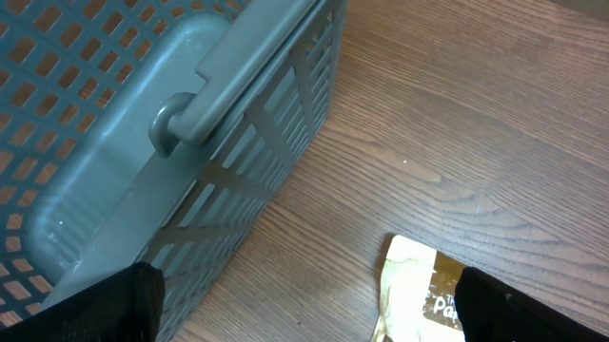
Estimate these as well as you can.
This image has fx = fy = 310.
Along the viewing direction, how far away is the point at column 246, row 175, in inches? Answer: About 7.8 in.
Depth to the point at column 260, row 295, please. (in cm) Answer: 34.7 cm, roughly.
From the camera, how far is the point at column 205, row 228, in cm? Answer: About 18.3 cm.
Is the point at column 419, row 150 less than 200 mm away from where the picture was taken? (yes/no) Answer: no
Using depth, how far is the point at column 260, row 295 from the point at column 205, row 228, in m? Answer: Around 0.196 m.
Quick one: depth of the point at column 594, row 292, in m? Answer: 0.306 m, roughly.
